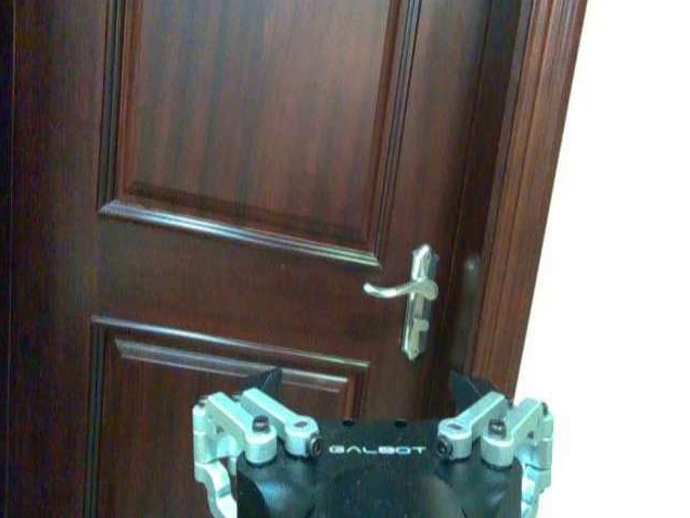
Does the gap between the lens and the surface at [211, 148] exceed 1000 millimeters? No.
From the camera, how far is the surface at [244, 434]? (Unit: mm) 126 millimeters.
What's the camera depth reading for the surface at [280, 68]? (Unit: mm) 508 millimeters.
Taking depth into account, what's the distance between the surface at [470, 64] and the surface at [601, 143]? (Unit: mm) 196 millimeters.
Estimate, in the real 3D scene, the distance from the surface at [443, 336] to the surface at [244, 434]. (Unit: mm) 456 millimeters.
How far from the camera would you say the surface at [470, 64] is? (Unit: mm) 527 millimeters.
In the actual world, the surface at [211, 148] is how far from the surface at [280, 68]? (Unit: mm) 131 millimeters.
